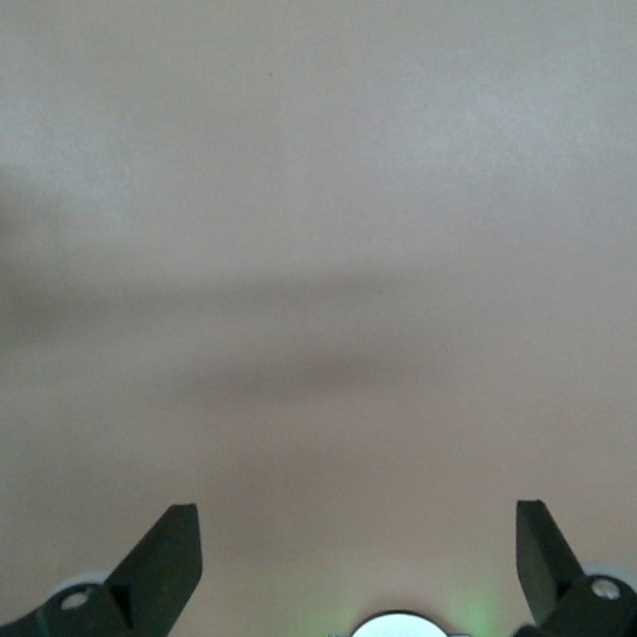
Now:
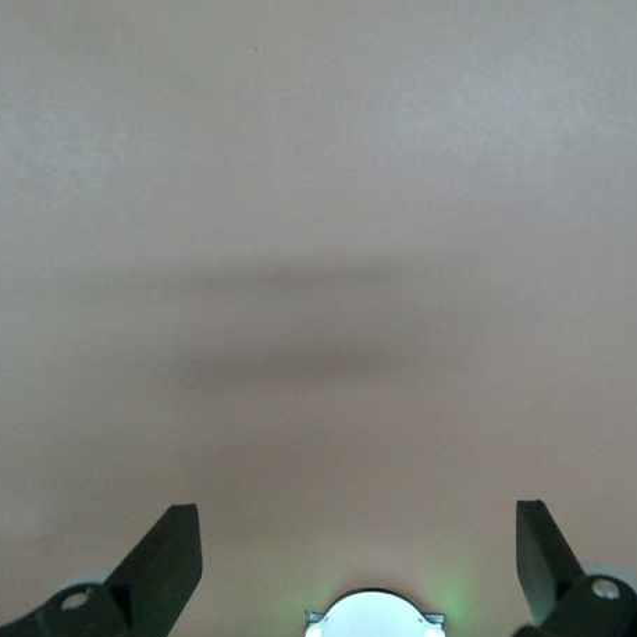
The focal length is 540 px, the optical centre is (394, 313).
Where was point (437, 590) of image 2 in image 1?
[461, 610]
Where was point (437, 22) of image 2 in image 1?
[449, 43]
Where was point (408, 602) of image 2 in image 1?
[433, 624]
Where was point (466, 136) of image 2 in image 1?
[480, 155]
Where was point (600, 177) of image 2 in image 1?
[614, 191]
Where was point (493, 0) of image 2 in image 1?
[503, 20]
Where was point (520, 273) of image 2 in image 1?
[538, 288]
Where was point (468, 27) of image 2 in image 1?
[479, 47]
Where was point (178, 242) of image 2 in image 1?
[195, 267]
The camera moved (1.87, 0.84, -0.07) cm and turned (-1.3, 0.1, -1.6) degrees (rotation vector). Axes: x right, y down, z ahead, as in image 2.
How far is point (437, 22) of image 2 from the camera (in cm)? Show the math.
Same point in image 1: (449, 43)
Lens distortion: small
Corrected for the turn = (449, 43) rotated by (1.3, -0.1, 1.6) degrees = (456, 29)
Parallax in x = 456 - 437 = 19 px
Pixels from centre = 456 - 394 = 62 px
Depth = (focal length × move right - pixels from centre × move ahead) / parallax = (540 × 1.87 - 62 × (-0.07)) / 19 = (1009.8 - (-4.34)) / 19 = 1014.14 / 19 = 53.4 cm
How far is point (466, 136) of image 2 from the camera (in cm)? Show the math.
Same point in image 1: (480, 155)
Lens distortion: small
Corrected for the turn = (480, 155) rotated by (1.3, -0.1, 1.6) degrees = (484, 144)
Parallax in x = 484 - 466 = 18 px
Pixels from centre = 484 - 394 = 90 px
Depth = (focal length × move right - pixels from centre × move ahead) / parallax = (540 × 1.87 - 90 × (-0.07)) / 18 = (1009.8 - (-6.3)) / 18 = 1016.1 / 18 = 56.5 cm
